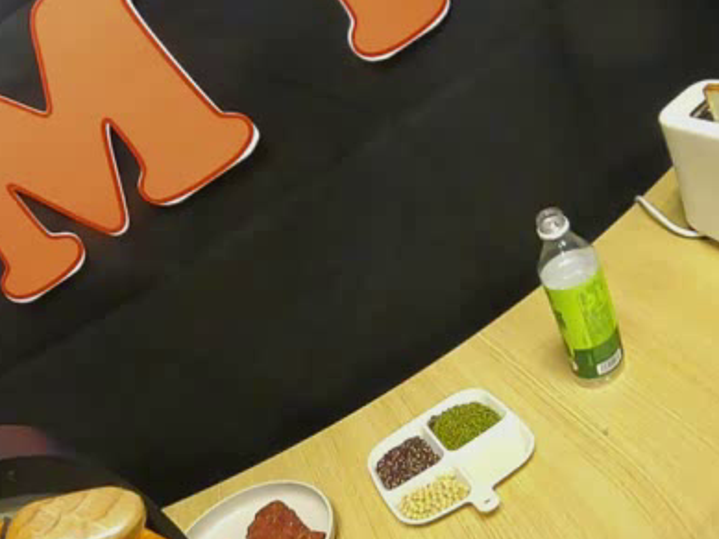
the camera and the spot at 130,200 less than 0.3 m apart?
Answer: No
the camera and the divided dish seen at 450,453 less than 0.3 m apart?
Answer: No
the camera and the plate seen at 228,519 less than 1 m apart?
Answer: Yes
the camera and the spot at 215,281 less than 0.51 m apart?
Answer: No
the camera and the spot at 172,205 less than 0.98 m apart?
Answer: Yes
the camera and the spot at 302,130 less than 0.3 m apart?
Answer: No
